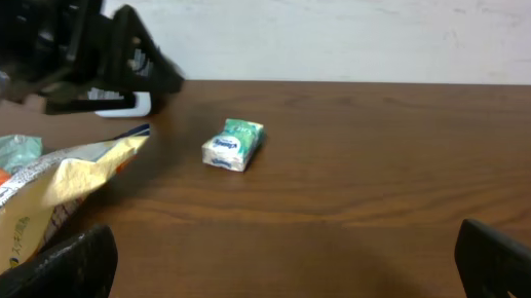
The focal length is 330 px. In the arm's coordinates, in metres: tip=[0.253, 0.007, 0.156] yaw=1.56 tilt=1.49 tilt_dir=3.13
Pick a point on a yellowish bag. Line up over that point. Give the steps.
Yellowish bag: at (48, 191)
Spot straight below the gripper: below the image
Error right in the image ≈ -0.183 m
Error up in the image ≈ 0.136 m
Image right, in the arm's axes = (cos(yaw), sin(yaw)) = (cos(1.56), sin(1.56)) = (0.011, 1.000)
Image up, in the arm's axes = (-sin(yaw), cos(yaw)) = (-1.000, 0.011)
Move = error right × image right + error up × image up = -0.183 × (0.011, 1.000) + 0.136 × (-1.000, 0.011) = (-0.138, -0.182) m
Target = tip + move = (0.253, 0.007) + (-0.138, -0.182) = (0.115, -0.175) m
Distance to move = √((-0.138)² + (-0.182)²) = 0.228 m
Lined up before moving (within 0.02 m)? 0.228 ≥ 0.02, so no
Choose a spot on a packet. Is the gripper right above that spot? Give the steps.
Packet: at (233, 143)
Spot straight below the gripper: below the image
Error right in the image ≈ -0.055 m
Error up in the image ≈ 0.250 m
Image right, in the arm's axes = (cos(yaw), sin(yaw)) = (cos(1.56), sin(1.56)) = (0.011, 1.000)
Image up, in the arm's axes = (-sin(yaw), cos(yaw)) = (-1.000, 0.011)
Move = error right × image right + error up × image up = -0.055 × (0.011, 1.000) + 0.250 × (-1.000, 0.011) = (-0.251, -0.052) m
Target = tip + move = (0.253, 0.007) + (-0.251, -0.052) = (0.002, -0.045) m
Distance to move = √((-0.251)² + (-0.052)²) = 0.256 m
Lined up (within 0.02 m)? 0.256 ≥ 0.02, so no
